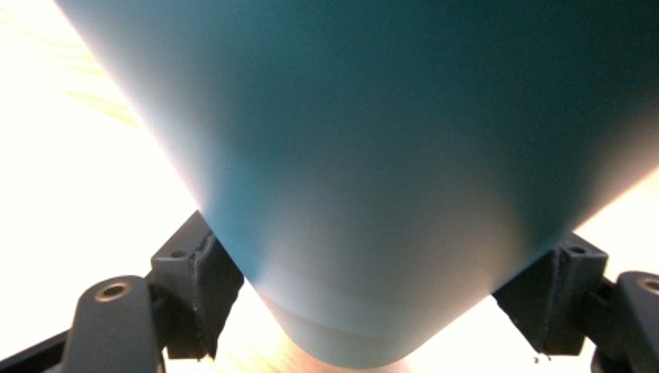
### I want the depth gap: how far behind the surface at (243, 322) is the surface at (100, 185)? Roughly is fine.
52 mm

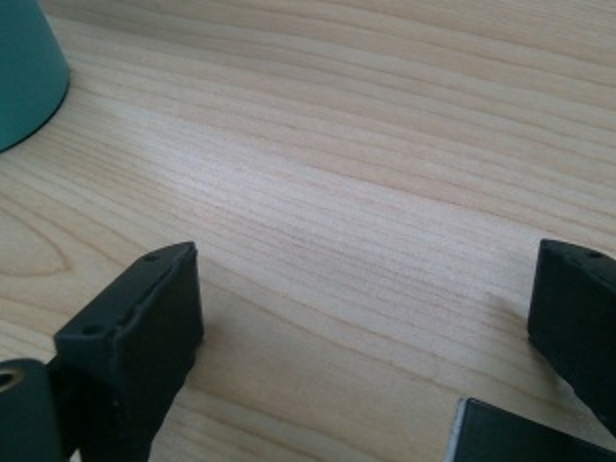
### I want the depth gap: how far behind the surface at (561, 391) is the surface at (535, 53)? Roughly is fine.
56 mm

